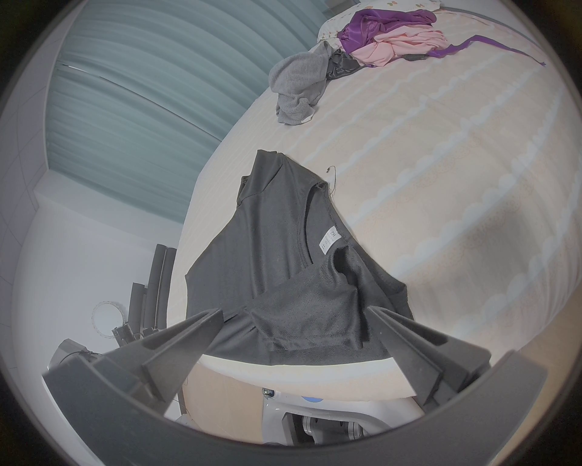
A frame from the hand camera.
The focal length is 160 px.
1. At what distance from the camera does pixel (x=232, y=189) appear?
roughly 19.0 inches
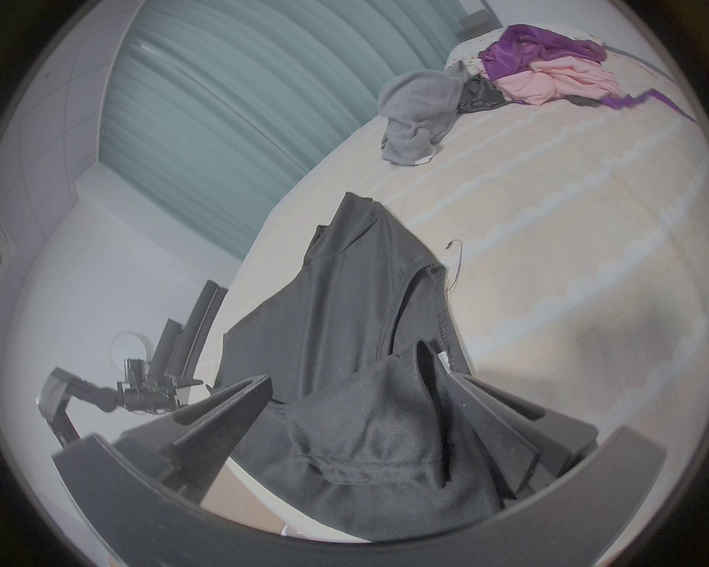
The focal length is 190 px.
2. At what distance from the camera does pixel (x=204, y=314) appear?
roughly 71.3 inches
